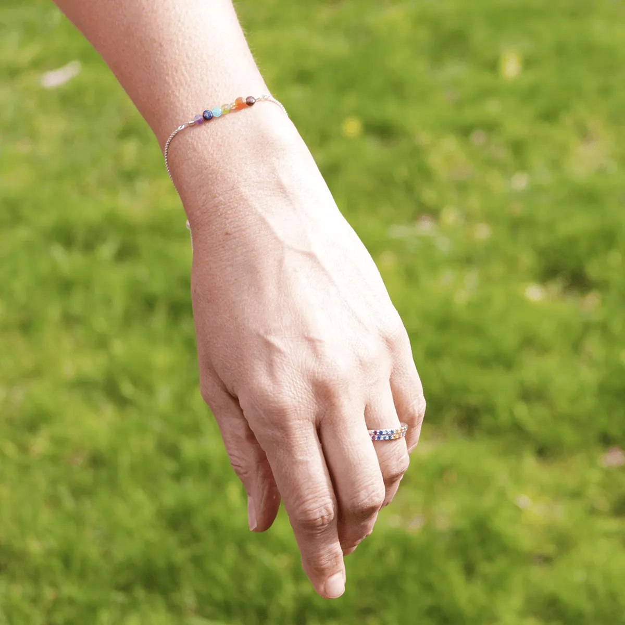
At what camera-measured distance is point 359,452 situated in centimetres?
114

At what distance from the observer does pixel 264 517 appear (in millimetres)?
1316

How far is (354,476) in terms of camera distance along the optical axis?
114cm

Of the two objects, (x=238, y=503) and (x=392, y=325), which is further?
(x=238, y=503)

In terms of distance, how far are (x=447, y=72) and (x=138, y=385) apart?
8.22ft

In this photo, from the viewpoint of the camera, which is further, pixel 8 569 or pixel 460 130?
pixel 460 130

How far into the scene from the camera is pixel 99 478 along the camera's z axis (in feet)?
8.30

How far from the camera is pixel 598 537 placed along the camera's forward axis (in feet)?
7.50

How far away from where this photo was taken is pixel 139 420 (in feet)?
8.76

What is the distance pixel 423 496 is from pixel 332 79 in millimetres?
2531

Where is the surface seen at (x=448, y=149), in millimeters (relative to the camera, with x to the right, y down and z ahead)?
(660, -791, 3672)

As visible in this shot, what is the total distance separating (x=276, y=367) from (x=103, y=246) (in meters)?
2.37

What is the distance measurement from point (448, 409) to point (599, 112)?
2022mm

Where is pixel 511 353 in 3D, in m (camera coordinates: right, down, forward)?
(0.73, 0.15, 2.79)

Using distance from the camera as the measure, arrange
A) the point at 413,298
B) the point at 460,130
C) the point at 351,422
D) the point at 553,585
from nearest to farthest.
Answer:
the point at 351,422
the point at 553,585
the point at 413,298
the point at 460,130

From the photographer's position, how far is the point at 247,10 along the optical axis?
4.73 metres

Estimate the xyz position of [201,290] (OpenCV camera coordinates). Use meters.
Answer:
(-0.19, -0.04, 1.26)

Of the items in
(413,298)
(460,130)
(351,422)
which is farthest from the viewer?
(460,130)

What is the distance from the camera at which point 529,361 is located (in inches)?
109

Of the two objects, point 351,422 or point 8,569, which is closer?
point 351,422

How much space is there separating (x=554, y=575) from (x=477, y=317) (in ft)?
3.36

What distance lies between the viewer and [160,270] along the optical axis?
3186 mm

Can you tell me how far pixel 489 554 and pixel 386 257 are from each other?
1369 mm
